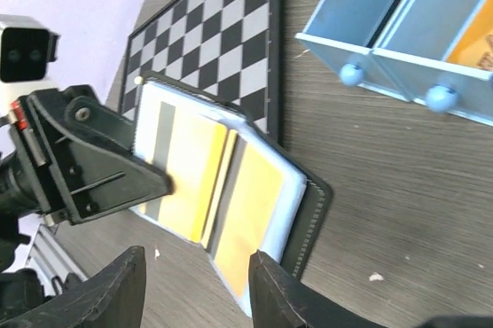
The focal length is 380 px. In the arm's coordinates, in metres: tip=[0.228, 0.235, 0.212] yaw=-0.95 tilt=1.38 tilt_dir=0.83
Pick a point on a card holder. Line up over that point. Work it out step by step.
Card holder: at (258, 204)
Where the gripper would land: (395, 313)
Gap right in the image ≈ -0.006 m
Gap up in the image ≈ 0.040 m
Image right, in the arm's axes = (cos(yaw), sin(yaw)) = (cos(-0.95), sin(-0.95)) = (0.582, -0.813)
Image up, in the arm's axes = (-sin(yaw), cos(yaw)) = (0.813, 0.582)
Move = gap right · image right + gap up · image up = -0.006 · (0.582, -0.813) + 0.040 · (0.813, 0.582) = (0.029, 0.028) m
Goal = tip + move = (0.228, 0.235) + (0.029, 0.028) = (0.257, 0.263) m
Length of the move = √(0.029² + 0.028²) = 0.040 m
Already lined up (within 0.02 m)? 0.040 ≥ 0.02, so no
